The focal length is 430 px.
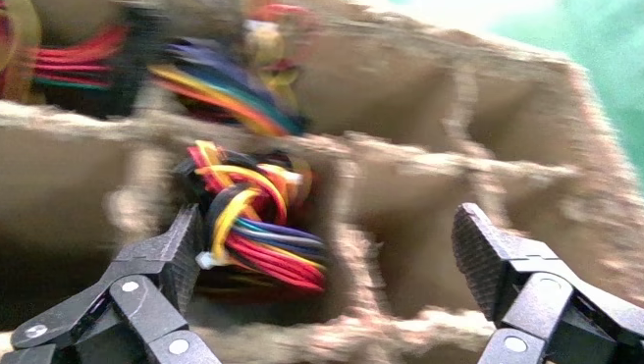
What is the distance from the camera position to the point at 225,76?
182 mm

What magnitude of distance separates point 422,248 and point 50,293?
0.785 ft

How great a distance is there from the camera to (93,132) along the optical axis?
0.526 feet

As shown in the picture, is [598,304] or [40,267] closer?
[598,304]

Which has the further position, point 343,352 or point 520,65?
point 520,65

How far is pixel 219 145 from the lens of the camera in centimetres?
18.6

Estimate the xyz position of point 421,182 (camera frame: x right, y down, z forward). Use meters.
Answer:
(0.056, 0.001, 0.246)

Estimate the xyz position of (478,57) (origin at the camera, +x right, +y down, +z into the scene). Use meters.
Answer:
(0.097, -0.078, 0.276)

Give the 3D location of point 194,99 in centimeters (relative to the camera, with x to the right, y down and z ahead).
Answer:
(-5.5, -3.5, 18.2)

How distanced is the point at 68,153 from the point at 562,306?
173mm

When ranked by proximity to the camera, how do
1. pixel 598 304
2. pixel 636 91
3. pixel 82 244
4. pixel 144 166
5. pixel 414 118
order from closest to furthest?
pixel 598 304, pixel 144 166, pixel 82 244, pixel 414 118, pixel 636 91

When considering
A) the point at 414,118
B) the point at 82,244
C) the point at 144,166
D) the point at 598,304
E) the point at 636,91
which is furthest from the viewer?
the point at 636,91

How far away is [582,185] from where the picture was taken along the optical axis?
28.1cm

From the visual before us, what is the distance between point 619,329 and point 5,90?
9.00 inches

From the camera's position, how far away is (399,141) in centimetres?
29.5

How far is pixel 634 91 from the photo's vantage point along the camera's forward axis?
84.05 inches

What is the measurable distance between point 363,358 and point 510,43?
219mm

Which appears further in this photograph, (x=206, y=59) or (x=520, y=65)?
(x=520, y=65)

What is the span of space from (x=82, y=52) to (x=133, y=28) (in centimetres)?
2.8

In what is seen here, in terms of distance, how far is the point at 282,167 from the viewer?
19.6 centimetres

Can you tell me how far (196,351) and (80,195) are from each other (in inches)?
5.54

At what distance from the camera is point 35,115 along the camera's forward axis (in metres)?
0.153

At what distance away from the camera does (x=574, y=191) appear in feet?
0.931
